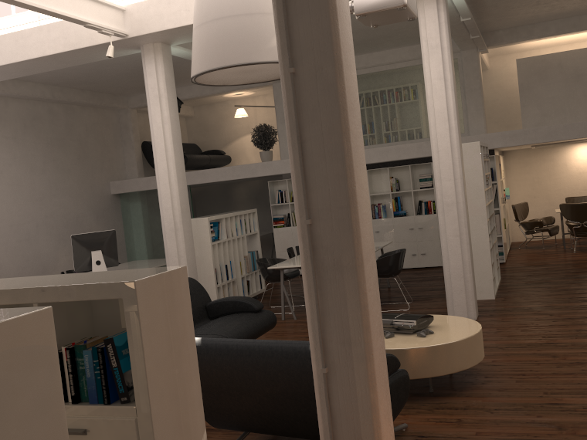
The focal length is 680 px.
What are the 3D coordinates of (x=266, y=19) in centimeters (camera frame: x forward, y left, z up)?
(742, 30, 217)

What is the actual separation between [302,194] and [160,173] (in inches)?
310

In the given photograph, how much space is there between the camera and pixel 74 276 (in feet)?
13.0

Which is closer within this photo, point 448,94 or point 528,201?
point 448,94

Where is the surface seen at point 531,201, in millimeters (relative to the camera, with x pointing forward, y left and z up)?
(19667, -6741, 538)

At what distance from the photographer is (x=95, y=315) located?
13.3ft

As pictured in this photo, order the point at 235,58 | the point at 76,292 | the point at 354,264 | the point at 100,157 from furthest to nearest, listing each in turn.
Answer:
1. the point at 100,157
2. the point at 235,58
3. the point at 354,264
4. the point at 76,292

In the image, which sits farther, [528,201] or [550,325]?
[528,201]

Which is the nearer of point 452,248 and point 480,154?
point 452,248

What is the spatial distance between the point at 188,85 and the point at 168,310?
1550 cm

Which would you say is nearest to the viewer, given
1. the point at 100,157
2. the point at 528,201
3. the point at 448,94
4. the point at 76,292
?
the point at 76,292

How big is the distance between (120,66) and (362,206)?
38.7ft

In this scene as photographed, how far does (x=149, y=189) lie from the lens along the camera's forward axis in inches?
717

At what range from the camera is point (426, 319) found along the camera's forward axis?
757cm

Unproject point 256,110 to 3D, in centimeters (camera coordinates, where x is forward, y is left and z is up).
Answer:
(2221, 122, 357)

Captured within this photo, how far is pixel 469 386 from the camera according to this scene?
7256 mm

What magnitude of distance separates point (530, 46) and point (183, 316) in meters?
17.2

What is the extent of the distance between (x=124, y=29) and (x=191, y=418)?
8585mm

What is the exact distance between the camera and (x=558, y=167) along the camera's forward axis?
762 inches

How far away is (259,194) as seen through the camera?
22.4m

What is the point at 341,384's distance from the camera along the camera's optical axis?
4.34 m

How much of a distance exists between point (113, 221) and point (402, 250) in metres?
9.50

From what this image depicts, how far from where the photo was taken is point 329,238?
4290 millimetres
